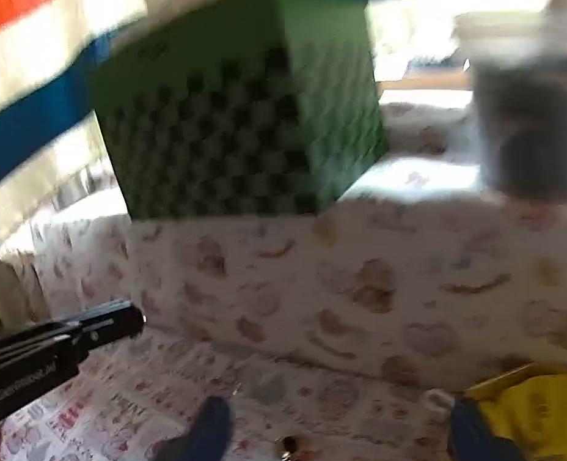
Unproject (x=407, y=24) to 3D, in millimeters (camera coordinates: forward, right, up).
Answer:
(237, 82, 157)

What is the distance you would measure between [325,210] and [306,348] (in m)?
0.133

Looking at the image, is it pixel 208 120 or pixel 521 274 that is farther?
pixel 208 120

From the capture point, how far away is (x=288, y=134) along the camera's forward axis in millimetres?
188

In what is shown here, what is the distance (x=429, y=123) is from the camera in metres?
0.271

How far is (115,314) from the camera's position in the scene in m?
0.199

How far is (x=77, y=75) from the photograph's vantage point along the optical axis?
0.287m

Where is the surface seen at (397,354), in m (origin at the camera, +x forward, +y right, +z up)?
(0.241, 0.079, -0.085)

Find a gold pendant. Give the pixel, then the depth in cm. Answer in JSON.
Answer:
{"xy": [295, 448], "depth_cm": 21.9}

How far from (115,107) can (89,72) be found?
1.69 inches

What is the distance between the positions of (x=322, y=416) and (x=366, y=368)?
1.99 inches

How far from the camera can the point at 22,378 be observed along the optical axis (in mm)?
114

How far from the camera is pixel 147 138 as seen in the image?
9.43 inches

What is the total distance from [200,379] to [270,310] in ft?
0.301

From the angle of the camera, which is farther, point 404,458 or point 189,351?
point 189,351

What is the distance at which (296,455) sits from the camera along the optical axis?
213 millimetres

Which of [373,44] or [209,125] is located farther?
[373,44]

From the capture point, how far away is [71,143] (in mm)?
329
